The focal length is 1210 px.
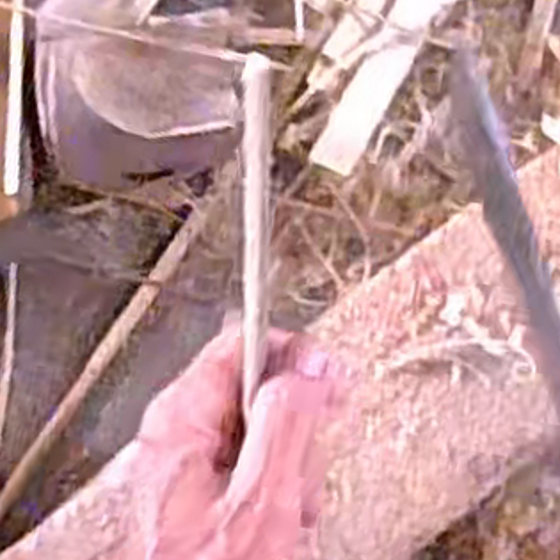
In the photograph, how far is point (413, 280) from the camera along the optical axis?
603 mm

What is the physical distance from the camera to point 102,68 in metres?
0.66

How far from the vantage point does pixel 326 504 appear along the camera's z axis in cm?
58.4

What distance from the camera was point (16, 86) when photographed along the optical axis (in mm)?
616

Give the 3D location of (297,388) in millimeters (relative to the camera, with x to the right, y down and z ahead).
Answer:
(6, 36, 407)

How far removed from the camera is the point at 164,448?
0.41 metres

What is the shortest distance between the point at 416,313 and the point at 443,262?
0.03 meters

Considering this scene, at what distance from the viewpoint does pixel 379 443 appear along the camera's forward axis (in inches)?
23.32

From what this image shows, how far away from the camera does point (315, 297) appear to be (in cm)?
64.6

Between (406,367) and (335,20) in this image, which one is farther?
(335,20)

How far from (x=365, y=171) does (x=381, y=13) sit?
8.7 cm

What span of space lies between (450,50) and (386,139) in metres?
0.06

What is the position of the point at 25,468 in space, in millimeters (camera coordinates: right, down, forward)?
(-133, 99, 648)

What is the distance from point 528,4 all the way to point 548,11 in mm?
12

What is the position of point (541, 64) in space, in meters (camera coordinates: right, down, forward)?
(0.146, -0.120, 0.669)

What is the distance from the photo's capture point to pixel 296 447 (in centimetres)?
40.4

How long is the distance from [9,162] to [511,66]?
27.6 cm

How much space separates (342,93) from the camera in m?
0.65

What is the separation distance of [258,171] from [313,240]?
0.27m

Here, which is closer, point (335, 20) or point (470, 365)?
point (470, 365)
